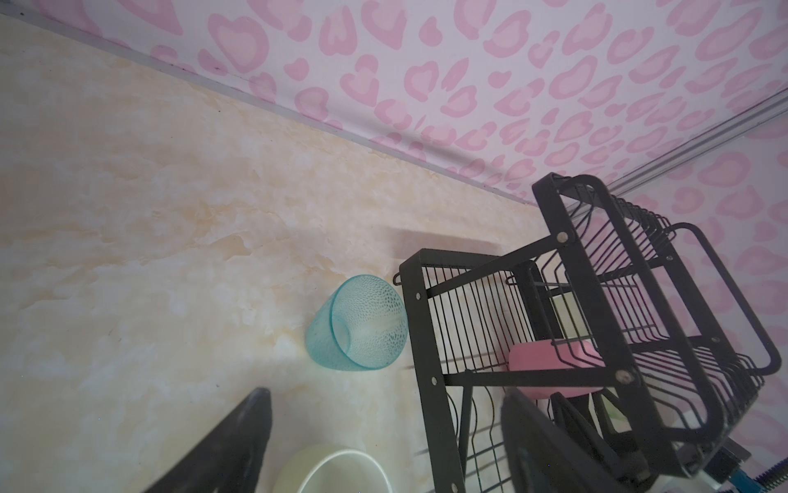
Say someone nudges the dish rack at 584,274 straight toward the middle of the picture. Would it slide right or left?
left
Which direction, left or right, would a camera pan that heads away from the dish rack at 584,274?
left
